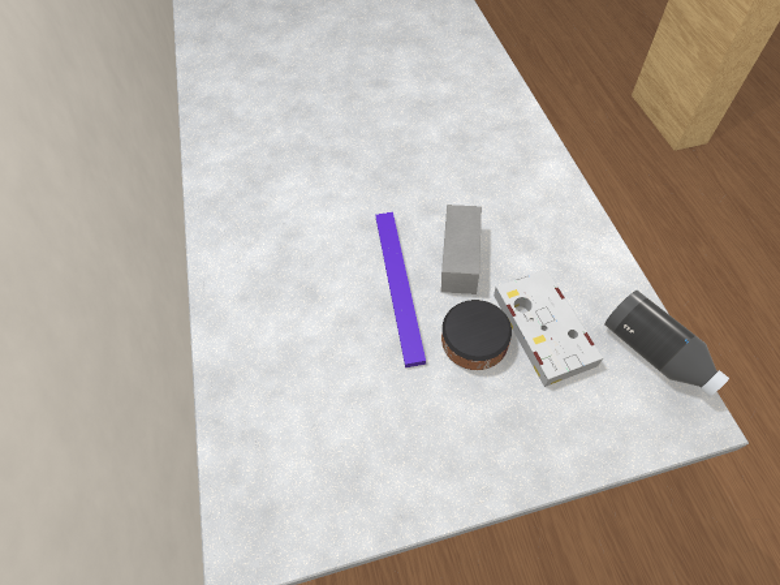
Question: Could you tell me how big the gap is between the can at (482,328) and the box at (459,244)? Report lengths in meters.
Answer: Around 0.028 metres

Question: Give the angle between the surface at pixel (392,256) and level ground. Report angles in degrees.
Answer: Around 1°

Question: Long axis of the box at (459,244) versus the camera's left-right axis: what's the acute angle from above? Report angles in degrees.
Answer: Around 83°

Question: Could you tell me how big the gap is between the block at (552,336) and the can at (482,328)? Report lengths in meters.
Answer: Around 0.009 metres

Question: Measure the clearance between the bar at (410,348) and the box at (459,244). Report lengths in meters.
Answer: Around 0.041 metres

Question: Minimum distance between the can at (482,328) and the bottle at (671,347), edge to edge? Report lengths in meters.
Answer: Around 0.117 metres

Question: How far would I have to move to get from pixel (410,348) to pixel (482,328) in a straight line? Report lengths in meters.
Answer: Around 0.092 metres

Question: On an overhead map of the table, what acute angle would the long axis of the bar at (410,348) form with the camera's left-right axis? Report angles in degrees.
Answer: Around 81°

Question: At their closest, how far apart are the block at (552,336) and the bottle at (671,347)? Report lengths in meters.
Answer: Around 0.027 metres

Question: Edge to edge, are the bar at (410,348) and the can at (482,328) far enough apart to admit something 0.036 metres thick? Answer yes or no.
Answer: No

